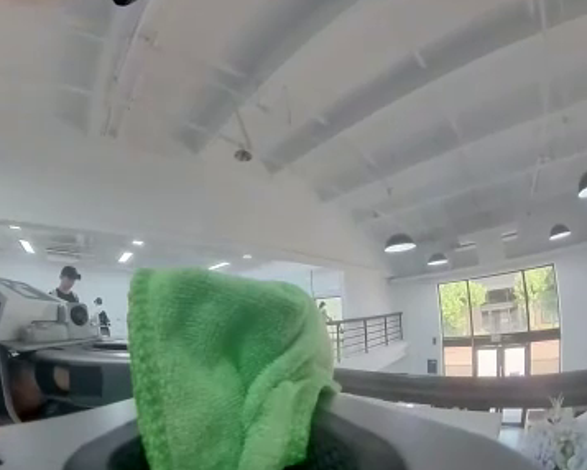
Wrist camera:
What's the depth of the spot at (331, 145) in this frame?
The camera is 3793 millimeters from the spot at (331, 145).

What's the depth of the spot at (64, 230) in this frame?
The camera is 2006 millimeters from the spot at (64, 230).

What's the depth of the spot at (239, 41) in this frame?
The camera is 2094 millimeters from the spot at (239, 41).

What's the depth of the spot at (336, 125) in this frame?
The camera is 3401 millimeters from the spot at (336, 125).

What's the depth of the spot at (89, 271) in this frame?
The camera is 3478 millimeters from the spot at (89, 271).

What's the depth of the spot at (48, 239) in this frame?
The camera is 2936 millimeters from the spot at (48, 239).

